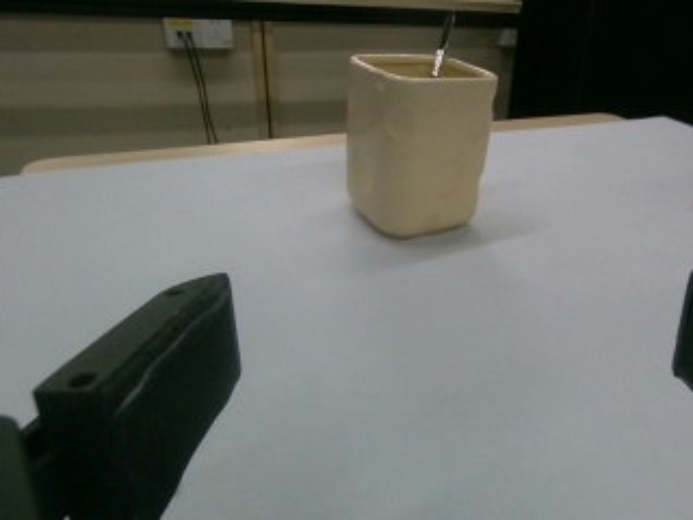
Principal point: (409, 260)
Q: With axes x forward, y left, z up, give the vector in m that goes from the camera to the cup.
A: (0.289, -0.004, 0.069)
